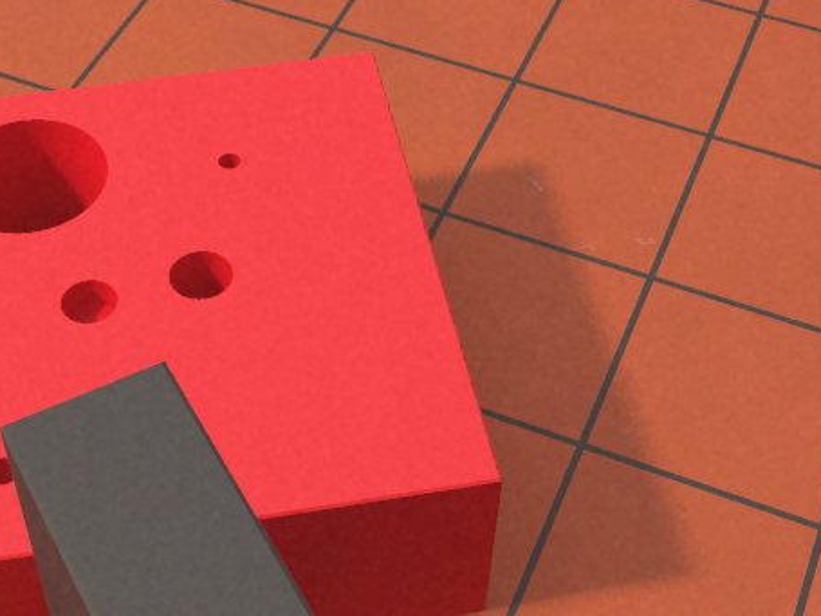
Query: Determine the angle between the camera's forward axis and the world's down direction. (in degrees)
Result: ~40°
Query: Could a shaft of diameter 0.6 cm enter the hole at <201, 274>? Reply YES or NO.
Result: YES
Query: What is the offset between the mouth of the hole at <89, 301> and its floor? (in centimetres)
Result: ~0.7 cm
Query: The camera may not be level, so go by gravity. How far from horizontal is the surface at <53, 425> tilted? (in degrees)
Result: ~0°
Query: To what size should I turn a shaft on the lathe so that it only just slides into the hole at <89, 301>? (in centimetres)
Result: ~1.1 cm
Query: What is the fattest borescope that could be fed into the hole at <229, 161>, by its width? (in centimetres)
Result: ~0.5 cm
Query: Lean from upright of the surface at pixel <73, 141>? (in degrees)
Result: ~0°
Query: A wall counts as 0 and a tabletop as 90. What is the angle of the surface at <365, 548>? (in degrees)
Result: ~0°
